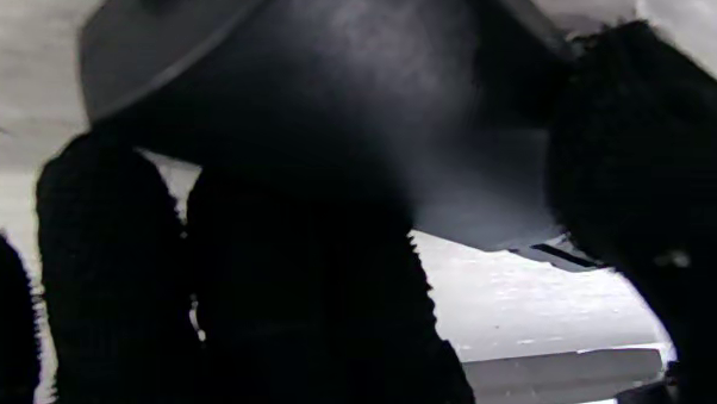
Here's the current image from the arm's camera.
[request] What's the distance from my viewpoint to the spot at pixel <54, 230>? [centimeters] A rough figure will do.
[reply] ~8 centimeters
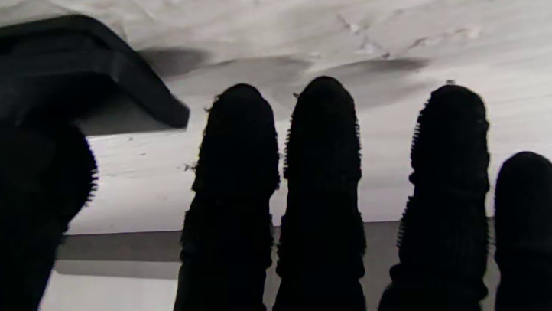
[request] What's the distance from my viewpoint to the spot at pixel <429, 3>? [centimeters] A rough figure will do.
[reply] ~8 centimeters
